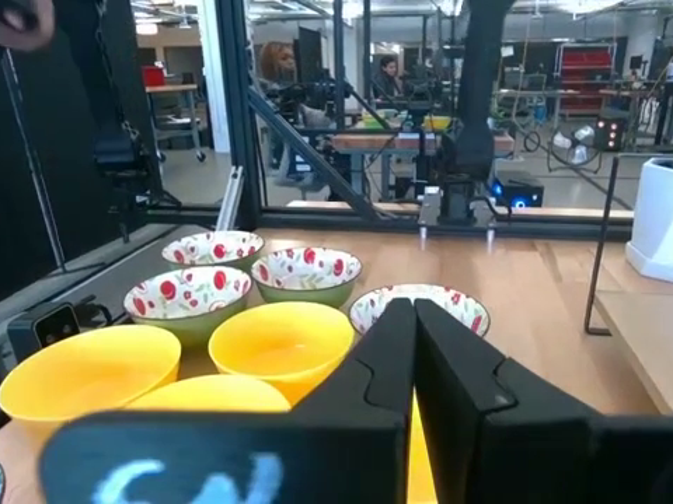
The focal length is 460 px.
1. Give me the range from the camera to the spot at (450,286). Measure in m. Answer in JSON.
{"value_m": 0.557}
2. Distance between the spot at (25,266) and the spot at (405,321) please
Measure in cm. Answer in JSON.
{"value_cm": 276.8}
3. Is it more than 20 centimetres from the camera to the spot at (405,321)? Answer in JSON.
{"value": false}
